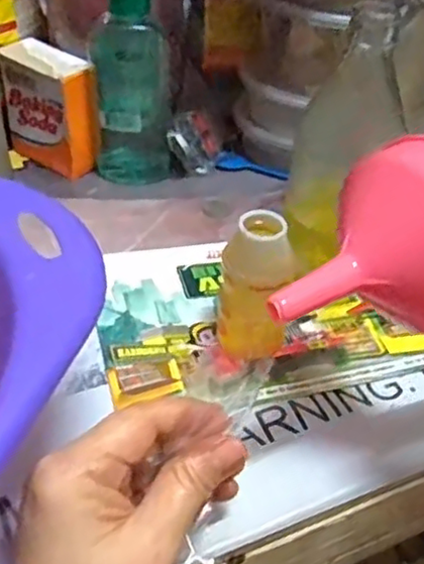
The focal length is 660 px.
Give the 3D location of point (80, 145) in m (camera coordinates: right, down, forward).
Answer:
(-0.094, -0.100, 0.496)

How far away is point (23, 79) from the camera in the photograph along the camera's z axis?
482mm

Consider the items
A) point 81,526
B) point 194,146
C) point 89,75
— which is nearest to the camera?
point 81,526

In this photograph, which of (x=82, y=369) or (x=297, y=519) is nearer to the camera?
(x=297, y=519)

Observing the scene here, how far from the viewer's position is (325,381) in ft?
1.23

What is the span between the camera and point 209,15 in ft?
1.75

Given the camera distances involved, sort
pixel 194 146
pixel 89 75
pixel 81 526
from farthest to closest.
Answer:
pixel 194 146 > pixel 89 75 > pixel 81 526

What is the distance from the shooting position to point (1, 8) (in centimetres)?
47.5

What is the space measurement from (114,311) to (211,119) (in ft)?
0.77

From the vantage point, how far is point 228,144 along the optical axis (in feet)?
1.88

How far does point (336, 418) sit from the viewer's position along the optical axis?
35.3cm

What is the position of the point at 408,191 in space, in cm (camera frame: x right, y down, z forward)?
(7.6, -3.5, 24.9)

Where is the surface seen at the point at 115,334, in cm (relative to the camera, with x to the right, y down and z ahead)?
(-5.5, 3.0, 39.4)

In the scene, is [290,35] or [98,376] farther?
[290,35]

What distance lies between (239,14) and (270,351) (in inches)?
11.14

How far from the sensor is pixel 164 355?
384 millimetres

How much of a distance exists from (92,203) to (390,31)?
0.801ft

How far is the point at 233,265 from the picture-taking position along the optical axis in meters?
0.35

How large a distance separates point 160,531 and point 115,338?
16.0 centimetres

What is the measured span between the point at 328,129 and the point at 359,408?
161mm

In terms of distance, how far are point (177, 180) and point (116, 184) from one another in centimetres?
4.7

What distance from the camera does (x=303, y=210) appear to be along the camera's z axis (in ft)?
1.33
